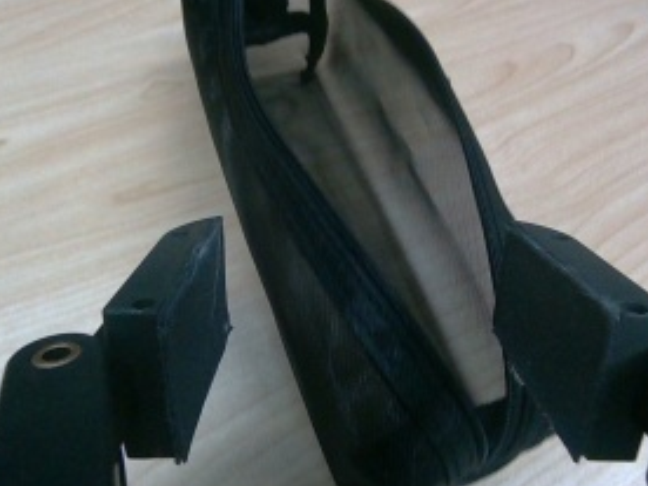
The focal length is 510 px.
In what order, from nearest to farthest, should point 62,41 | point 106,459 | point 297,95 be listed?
point 106,459 < point 297,95 < point 62,41

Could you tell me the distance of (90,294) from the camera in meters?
0.19

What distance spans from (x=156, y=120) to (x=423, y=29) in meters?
0.16

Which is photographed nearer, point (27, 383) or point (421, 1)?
point (27, 383)

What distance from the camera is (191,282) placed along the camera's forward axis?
0.08 meters

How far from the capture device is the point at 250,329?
0.19 m

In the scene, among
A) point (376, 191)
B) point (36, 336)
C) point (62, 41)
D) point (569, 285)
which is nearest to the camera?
point (569, 285)

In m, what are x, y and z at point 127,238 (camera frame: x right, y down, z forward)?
(-0.079, -0.002, 0.203)

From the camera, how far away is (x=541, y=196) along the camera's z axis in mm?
230

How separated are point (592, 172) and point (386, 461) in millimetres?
176

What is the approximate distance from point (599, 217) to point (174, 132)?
0.20 meters

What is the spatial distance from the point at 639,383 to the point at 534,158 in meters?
0.19

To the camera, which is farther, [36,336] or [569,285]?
[36,336]

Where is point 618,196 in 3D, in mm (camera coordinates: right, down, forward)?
(134, -21, 233)

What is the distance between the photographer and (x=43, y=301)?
18.6 centimetres

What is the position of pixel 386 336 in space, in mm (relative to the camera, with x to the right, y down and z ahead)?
(14, 21, 115)

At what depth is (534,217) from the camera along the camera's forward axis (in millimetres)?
223

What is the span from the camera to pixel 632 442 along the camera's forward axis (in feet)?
0.25

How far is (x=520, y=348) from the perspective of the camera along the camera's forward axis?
0.10m

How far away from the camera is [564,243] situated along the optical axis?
9.3cm

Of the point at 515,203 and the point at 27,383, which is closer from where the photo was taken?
the point at 27,383

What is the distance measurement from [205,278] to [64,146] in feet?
0.57

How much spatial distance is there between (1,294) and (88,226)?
40 mm
